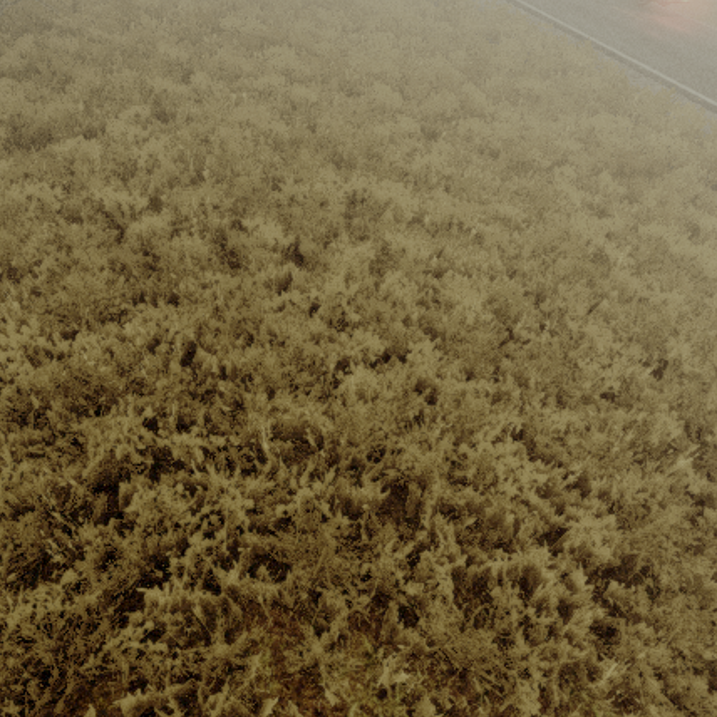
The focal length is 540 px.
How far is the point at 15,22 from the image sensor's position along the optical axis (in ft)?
33.4

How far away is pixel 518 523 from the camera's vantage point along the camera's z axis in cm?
463

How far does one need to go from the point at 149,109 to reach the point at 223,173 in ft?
6.61

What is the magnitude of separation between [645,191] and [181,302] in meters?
7.32

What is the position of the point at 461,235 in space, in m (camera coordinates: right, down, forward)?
(1.41, -1.69, 7.13)

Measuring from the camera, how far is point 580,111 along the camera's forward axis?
10673 mm

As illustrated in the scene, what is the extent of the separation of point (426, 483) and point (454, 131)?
712cm

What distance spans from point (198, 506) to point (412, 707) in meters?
2.10

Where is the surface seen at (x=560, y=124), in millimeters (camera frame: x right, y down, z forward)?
(4079, -4724, 10276)

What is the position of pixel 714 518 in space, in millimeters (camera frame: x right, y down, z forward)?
(3048, 1347, 4649)

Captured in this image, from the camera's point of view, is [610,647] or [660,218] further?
[660,218]

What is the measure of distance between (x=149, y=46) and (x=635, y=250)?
9.28 meters

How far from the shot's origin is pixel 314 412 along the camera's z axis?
197 inches

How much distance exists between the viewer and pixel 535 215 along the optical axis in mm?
7840

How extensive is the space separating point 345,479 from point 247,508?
781 millimetres

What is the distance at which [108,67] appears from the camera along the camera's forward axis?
9111mm

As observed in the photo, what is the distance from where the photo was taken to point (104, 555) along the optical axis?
4050mm

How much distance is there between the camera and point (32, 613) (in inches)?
148

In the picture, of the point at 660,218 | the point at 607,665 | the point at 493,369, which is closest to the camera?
the point at 607,665

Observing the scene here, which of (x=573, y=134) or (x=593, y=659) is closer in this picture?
(x=593, y=659)

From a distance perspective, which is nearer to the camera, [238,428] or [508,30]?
[238,428]

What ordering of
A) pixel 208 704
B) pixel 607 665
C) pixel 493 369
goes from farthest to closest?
1. pixel 493 369
2. pixel 607 665
3. pixel 208 704

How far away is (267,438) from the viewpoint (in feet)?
14.9
